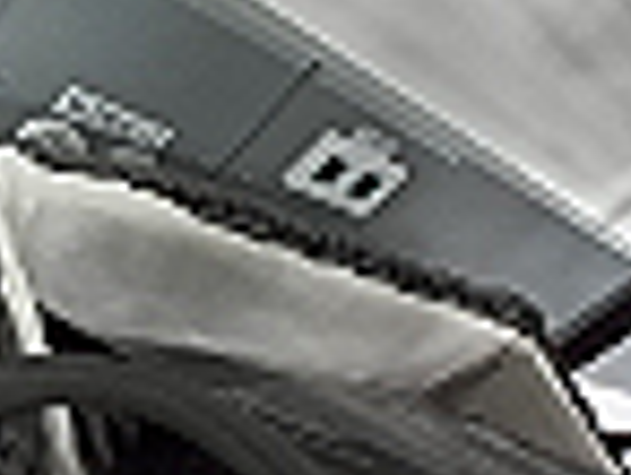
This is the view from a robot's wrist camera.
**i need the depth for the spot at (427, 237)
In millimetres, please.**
477 mm.

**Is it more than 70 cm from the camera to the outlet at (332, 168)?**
No

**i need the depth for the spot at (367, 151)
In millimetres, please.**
Looks like 388 mm.

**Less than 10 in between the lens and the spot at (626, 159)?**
No

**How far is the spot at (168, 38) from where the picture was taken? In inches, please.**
The camera is 11.3 in from the spot at (168, 38).

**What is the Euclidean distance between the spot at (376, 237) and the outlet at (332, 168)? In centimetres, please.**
They're about 7.7 cm apart.

